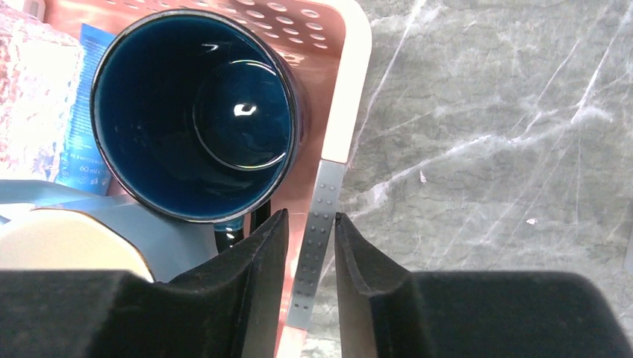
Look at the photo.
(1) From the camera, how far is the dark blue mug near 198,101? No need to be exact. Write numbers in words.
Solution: twenty centimetres
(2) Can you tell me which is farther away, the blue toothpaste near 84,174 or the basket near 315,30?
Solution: the blue toothpaste
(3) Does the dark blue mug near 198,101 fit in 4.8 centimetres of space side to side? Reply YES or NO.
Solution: NO
